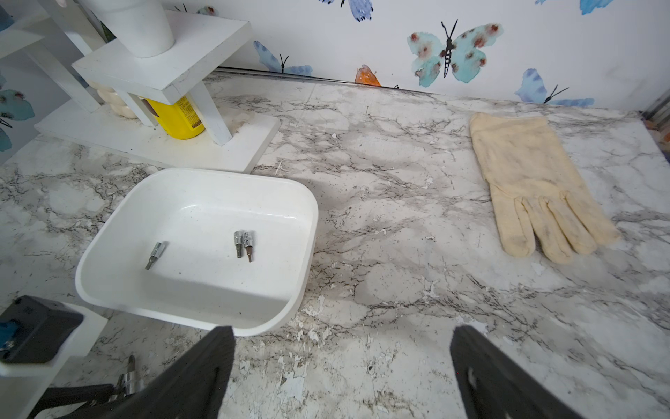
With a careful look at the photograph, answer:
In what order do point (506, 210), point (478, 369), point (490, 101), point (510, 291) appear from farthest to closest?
point (490, 101) → point (506, 210) → point (510, 291) → point (478, 369)

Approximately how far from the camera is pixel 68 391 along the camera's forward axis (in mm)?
190

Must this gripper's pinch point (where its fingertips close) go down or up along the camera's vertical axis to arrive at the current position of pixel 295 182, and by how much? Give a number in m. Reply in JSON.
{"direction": "up", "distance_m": 0.080}

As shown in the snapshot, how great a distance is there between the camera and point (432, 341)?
25.0 centimetres

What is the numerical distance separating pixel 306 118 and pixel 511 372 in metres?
0.443

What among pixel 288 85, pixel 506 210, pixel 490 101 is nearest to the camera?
pixel 506 210

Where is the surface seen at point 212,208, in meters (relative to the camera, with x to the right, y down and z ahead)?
(-0.183, 0.002, 0.346)

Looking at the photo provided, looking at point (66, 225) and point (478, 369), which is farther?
point (66, 225)

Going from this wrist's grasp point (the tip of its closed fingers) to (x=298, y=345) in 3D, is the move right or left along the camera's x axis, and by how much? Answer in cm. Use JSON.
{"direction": "left", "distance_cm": 4.2}

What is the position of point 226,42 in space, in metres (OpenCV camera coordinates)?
(-0.129, -0.180, 0.274)

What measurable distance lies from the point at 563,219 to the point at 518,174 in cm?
7.7

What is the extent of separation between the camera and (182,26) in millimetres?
298

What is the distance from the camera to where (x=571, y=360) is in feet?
0.770

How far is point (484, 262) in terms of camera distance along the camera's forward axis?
29.0cm

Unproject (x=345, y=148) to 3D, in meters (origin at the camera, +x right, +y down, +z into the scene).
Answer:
(0.017, -0.094, 0.402)

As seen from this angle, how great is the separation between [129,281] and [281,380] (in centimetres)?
22.3

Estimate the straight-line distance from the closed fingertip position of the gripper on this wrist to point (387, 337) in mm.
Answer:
186

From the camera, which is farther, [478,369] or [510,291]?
[510,291]

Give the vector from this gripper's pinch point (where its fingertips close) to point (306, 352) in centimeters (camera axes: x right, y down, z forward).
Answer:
(-3.3, 9.4, 15.5)

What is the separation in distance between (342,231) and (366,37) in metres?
0.361

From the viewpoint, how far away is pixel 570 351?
23.9 cm

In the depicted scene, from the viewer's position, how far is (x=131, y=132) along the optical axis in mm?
426

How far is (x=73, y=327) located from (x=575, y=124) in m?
0.664

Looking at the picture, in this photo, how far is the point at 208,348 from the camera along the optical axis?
0.268 ft

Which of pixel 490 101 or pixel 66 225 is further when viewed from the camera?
pixel 490 101

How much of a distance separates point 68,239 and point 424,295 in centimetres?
49.8

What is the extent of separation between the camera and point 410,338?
252 millimetres
